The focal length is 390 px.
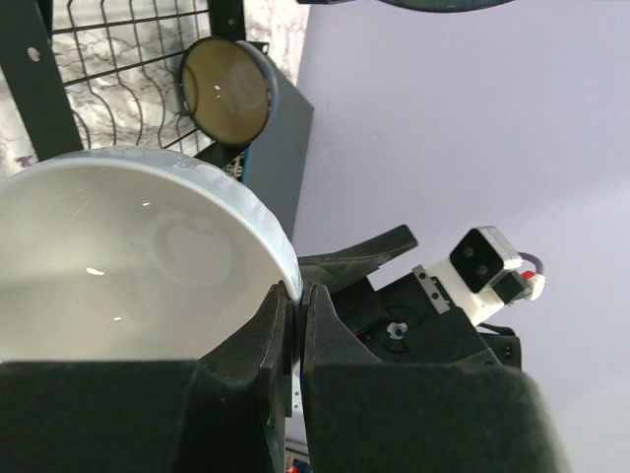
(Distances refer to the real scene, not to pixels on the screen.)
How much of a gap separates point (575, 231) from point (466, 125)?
30.9 cm

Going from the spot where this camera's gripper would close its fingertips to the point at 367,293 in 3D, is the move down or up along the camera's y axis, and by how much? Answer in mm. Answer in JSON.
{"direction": "down", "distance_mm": 24}

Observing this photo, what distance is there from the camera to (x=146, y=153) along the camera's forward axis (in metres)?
0.12

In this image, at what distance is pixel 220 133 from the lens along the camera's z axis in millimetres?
491

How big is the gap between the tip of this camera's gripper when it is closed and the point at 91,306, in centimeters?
8.9

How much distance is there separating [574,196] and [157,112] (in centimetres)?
77.7

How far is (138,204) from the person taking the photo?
144 millimetres

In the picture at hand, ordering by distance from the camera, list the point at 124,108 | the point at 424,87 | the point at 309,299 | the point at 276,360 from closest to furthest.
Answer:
the point at 276,360, the point at 309,299, the point at 124,108, the point at 424,87

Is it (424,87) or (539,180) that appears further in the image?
(424,87)

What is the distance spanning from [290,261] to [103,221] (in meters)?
0.08

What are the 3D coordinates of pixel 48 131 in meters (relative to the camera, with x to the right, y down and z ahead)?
(-0.197, -0.080, 0.278)

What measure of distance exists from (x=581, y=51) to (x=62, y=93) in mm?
899

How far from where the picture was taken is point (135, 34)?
15.59 inches

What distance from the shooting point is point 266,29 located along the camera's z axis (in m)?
0.68

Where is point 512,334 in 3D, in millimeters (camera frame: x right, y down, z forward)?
(173, 83, 343)

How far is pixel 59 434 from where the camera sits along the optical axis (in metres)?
0.03

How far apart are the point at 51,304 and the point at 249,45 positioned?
369 mm

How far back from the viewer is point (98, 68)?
362 millimetres

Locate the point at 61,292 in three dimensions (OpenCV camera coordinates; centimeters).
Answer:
(-10.2, 2.0, 15.2)

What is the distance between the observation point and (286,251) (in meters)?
0.13

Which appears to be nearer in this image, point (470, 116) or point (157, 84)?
point (157, 84)

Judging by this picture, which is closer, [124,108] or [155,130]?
[124,108]

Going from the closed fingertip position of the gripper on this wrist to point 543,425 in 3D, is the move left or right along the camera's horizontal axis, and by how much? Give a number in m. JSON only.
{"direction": "right", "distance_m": 0.025}

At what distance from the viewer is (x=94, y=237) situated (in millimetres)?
149

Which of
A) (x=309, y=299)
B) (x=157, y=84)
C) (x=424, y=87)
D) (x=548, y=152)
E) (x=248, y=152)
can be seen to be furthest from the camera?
(x=424, y=87)

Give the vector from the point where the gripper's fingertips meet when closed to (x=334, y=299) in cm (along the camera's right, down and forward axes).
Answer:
(2.0, 3.0, 17.6)
